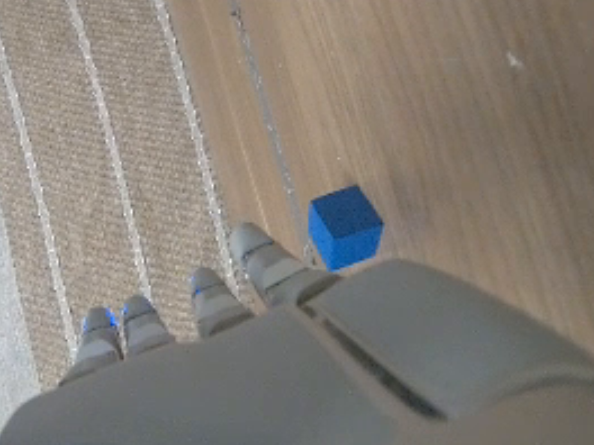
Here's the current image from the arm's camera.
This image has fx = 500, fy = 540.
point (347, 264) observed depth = 0.27 m.
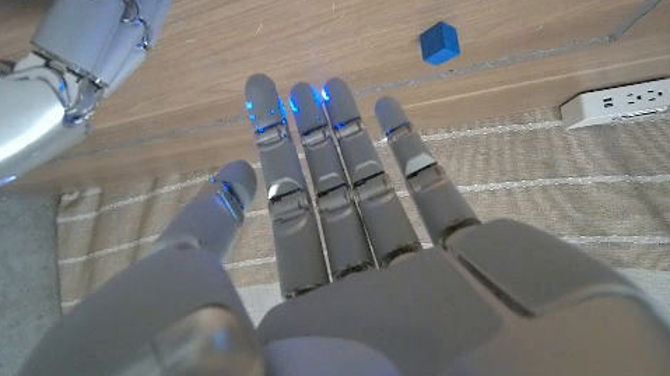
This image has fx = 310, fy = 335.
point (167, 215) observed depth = 0.81 m.
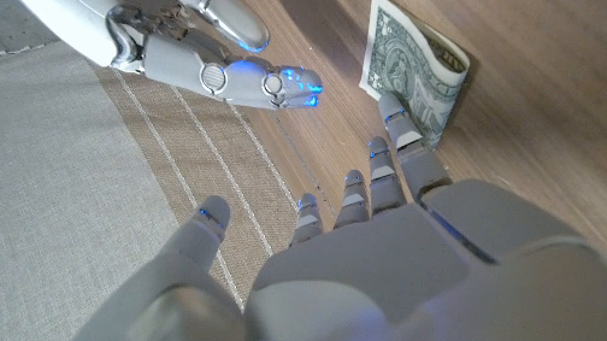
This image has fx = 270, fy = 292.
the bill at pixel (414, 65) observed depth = 0.15 m.
